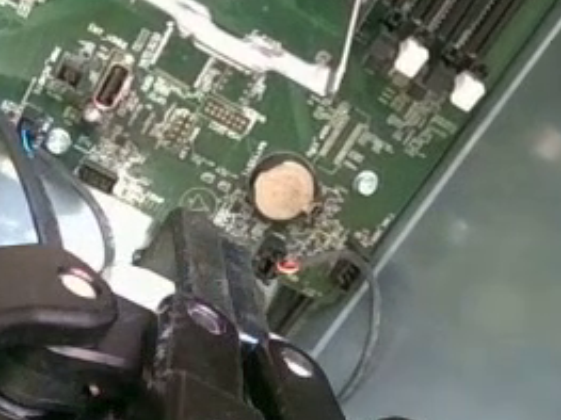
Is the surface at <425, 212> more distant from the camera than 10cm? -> yes
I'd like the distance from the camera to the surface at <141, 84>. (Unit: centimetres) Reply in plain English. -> The surface at <141, 84> is at a depth of 26.7cm.
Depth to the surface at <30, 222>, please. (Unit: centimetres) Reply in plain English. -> In camera coordinates, the surface at <30, 222> has a depth of 29.0cm.
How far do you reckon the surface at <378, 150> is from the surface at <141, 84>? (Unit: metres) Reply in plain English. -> A straight line from the surface at <378, 150> to the surface at <141, 84> would be 0.080m long.
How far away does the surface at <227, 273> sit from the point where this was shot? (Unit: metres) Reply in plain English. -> The camera sees the surface at <227, 273> at a depth of 0.153m.
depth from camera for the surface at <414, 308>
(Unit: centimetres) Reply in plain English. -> Measured from the camera, the surface at <414, 308> is 26.3cm away.
